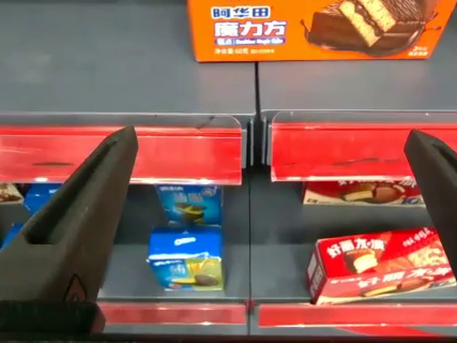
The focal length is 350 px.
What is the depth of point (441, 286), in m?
0.56
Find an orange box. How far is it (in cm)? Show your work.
Position in the image: (287, 9)
Endpoints: (188, 9), (452, 9)
Apparent size = 452 - 188 = 264 px
Actual size: about 18.0 cm
Distance from the camera = focal length * actual size / apparent size = 350 * 18.0 / 264 = 23.9 cm
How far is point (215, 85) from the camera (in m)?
0.25
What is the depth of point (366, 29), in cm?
25.0
